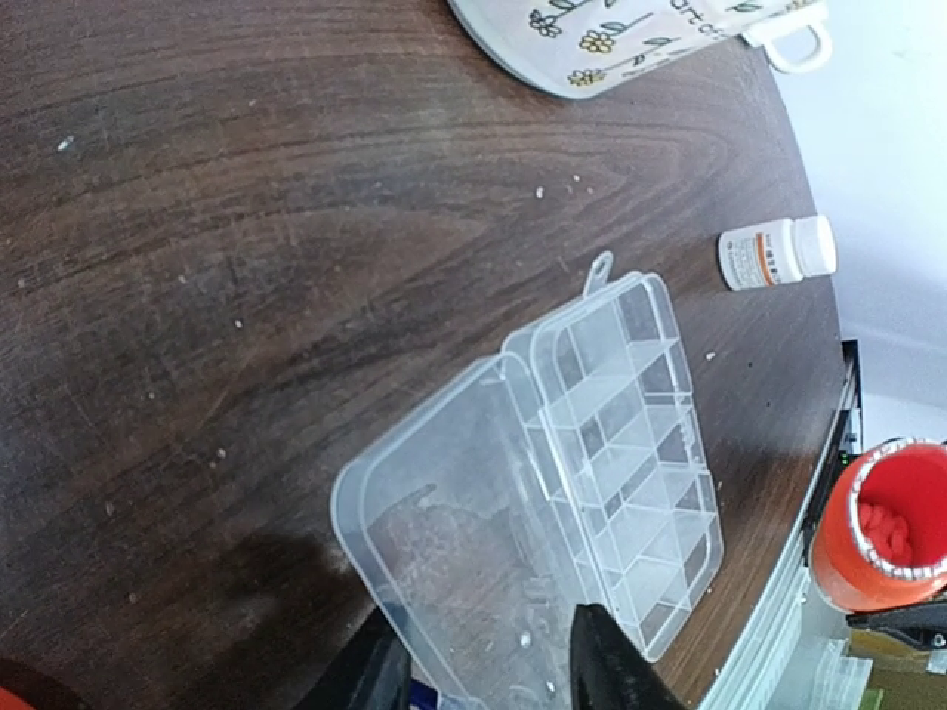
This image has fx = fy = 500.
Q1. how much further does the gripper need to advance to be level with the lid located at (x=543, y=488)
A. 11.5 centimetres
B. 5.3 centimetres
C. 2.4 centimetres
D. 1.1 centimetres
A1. B

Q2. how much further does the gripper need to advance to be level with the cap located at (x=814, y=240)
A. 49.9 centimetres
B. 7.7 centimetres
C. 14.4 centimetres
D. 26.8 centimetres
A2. C

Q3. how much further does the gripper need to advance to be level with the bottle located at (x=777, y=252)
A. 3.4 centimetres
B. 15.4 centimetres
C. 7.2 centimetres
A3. B

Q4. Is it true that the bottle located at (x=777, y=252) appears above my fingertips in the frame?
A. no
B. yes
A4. B

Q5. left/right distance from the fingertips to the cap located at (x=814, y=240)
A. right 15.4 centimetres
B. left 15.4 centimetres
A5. A

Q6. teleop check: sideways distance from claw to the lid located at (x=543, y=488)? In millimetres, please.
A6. Right 15 millimetres

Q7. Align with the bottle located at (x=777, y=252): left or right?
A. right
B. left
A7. A

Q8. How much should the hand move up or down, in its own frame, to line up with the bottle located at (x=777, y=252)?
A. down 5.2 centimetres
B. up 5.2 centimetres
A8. B

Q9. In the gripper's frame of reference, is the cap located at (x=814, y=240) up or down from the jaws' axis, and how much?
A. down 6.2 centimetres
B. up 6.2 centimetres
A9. B

